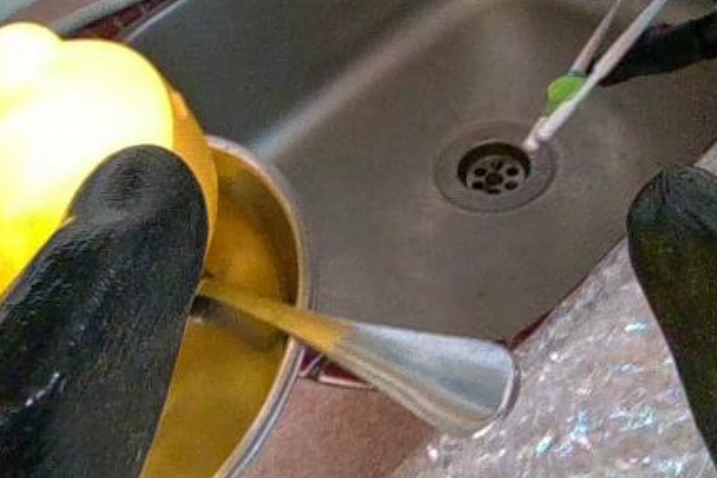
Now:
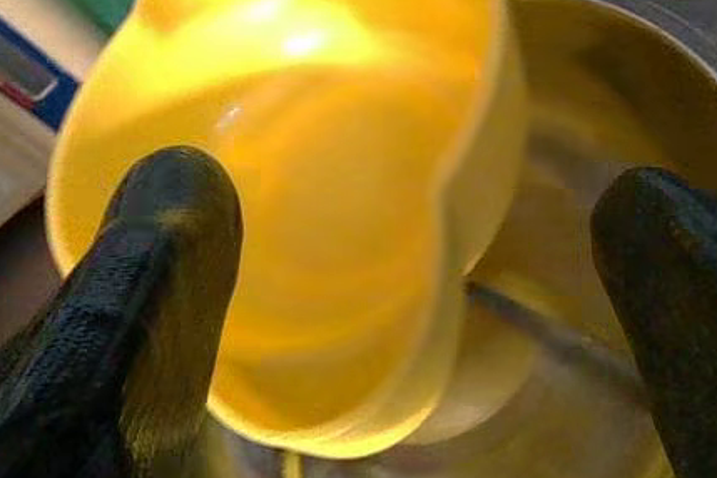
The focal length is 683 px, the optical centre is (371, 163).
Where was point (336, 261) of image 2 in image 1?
hidden
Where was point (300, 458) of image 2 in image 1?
hidden
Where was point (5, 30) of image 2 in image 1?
out of view
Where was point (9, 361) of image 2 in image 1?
on the gripper
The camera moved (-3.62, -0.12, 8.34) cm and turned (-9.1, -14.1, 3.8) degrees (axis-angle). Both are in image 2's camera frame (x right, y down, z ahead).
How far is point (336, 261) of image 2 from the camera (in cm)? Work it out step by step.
Same point in image 1: hidden, so can't triangulate
Depth ≈ 15.2 cm
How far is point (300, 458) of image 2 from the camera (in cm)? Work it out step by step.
Same point in image 1: hidden, so can't triangulate
Depth ≈ 15.1 cm
